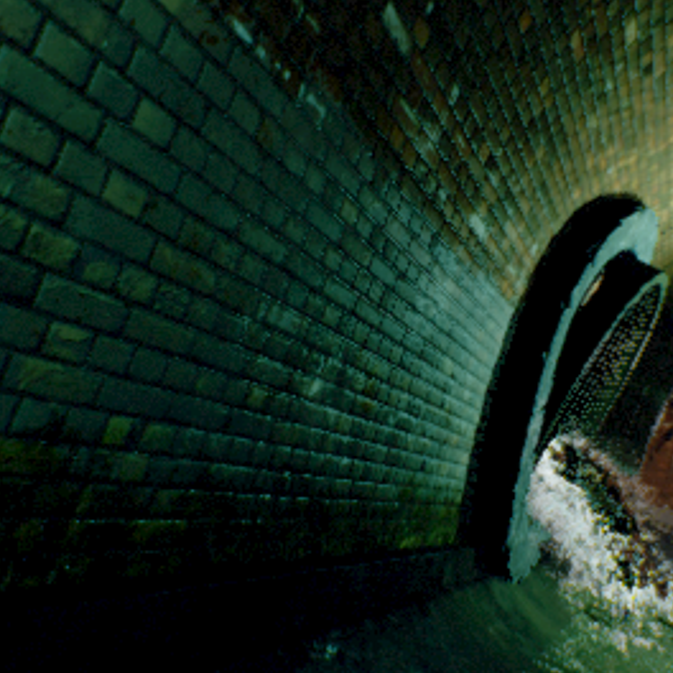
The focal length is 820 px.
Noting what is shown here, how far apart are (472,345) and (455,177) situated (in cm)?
138

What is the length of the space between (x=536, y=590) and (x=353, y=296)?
517cm

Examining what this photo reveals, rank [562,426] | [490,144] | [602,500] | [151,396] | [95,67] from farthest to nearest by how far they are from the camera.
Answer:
[602,500] > [562,426] > [490,144] > [151,396] > [95,67]

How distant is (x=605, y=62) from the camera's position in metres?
4.63

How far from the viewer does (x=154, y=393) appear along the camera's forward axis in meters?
2.27

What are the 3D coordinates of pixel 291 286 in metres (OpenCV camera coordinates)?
(-0.14, -0.17, 2.77)

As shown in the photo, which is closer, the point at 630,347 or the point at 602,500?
the point at 630,347

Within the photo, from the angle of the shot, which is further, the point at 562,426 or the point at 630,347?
the point at 630,347

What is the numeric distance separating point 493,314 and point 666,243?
4.20 meters

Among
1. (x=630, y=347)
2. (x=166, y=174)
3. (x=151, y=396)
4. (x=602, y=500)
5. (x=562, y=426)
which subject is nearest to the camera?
(x=166, y=174)

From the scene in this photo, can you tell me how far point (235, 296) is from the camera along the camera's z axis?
8.16ft

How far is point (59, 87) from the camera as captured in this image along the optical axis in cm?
170

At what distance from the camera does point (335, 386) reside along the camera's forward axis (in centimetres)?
330

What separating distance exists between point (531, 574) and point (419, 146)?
18.3 ft

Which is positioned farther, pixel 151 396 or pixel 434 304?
pixel 434 304

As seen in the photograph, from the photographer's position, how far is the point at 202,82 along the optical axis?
207cm

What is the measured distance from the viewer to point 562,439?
7200mm

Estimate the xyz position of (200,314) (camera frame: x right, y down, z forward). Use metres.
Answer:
(-0.38, -0.06, 2.35)

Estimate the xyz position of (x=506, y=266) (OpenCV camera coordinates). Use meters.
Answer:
(1.06, -0.44, 4.99)

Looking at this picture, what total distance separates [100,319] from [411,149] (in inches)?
67.2

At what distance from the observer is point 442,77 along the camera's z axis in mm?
3305

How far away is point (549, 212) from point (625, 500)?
308 inches

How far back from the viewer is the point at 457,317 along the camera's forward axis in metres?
4.45
